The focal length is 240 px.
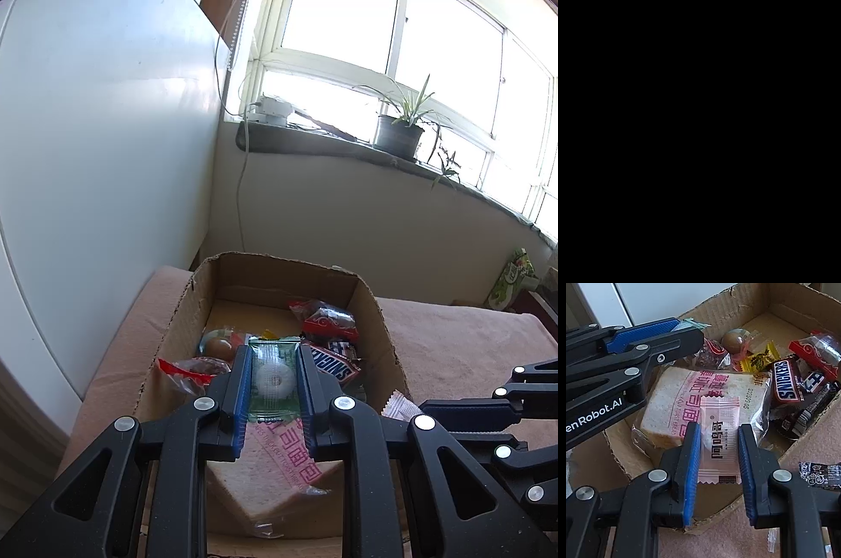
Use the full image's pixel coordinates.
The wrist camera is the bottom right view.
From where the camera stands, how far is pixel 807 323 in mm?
257

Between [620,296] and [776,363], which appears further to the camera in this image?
[620,296]

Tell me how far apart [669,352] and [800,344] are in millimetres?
135

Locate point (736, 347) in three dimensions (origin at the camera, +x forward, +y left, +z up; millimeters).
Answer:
(258, -37, 81)

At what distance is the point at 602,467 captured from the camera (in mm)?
233

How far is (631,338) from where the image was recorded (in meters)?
0.150

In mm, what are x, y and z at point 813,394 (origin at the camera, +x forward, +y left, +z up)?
(181, -90, 18)

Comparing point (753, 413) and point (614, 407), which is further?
point (753, 413)

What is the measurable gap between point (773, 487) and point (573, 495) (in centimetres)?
7.0

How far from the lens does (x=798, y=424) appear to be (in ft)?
0.653

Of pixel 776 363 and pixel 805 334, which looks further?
pixel 805 334

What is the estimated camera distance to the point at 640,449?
0.647 ft

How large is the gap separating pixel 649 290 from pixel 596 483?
9.57 inches

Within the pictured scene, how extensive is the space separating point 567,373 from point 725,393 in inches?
4.86

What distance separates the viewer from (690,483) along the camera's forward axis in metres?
0.085

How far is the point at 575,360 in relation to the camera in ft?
0.461

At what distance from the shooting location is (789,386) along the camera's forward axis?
0.190m
